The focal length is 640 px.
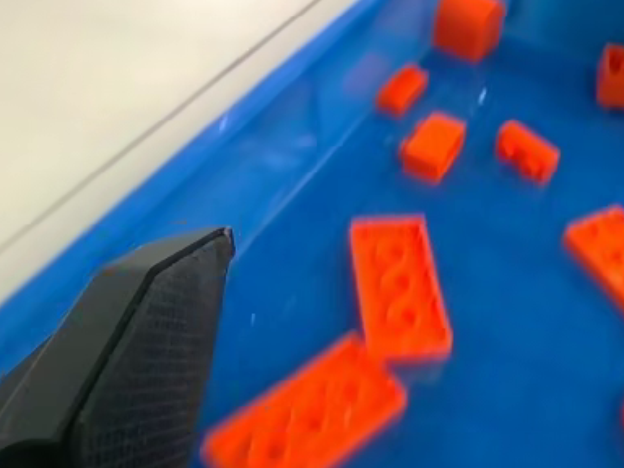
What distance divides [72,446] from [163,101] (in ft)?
0.957

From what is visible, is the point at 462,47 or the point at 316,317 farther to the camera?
the point at 462,47

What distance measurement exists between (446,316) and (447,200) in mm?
62

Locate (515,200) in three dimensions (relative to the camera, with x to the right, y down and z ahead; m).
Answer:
(0.093, -0.015, 0.284)

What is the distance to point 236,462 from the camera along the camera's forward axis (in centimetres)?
19.7

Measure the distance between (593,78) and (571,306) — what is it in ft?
0.541

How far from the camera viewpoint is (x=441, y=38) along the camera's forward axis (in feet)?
1.172

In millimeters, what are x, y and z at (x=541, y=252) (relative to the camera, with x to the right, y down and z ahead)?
(98, 8, 264)

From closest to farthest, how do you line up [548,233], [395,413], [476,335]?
1. [395,413]
2. [476,335]
3. [548,233]

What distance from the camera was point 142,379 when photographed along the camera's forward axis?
0.071 metres

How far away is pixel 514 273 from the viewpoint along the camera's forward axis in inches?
10.14

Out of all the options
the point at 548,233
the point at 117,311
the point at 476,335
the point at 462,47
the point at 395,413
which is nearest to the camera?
the point at 117,311

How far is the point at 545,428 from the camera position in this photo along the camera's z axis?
215 mm

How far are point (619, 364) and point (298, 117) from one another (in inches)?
6.30

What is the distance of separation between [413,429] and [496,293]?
0.068m

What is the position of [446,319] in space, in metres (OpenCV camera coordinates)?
(0.049, 0.031, 0.229)

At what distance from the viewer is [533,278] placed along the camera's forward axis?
256 millimetres

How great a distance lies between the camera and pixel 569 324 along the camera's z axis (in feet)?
0.794

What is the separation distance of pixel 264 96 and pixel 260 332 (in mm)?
88

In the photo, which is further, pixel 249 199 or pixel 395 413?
pixel 249 199

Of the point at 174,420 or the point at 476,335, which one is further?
the point at 476,335

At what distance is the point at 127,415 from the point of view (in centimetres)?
6.8

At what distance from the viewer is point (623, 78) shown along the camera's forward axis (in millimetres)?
314
